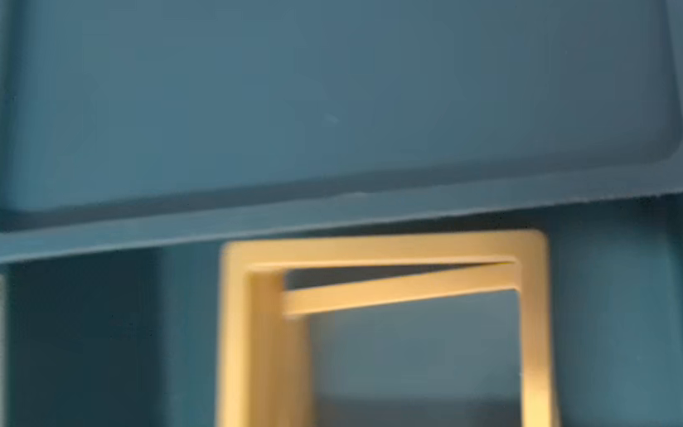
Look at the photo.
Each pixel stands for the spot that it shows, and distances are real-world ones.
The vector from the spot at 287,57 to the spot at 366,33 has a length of 2.2 cm.
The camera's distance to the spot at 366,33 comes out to 14.9 cm.
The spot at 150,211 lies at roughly 16.3 cm from the camera.
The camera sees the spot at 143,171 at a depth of 16.6 cm.
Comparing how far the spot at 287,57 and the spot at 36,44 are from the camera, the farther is the spot at 36,44.
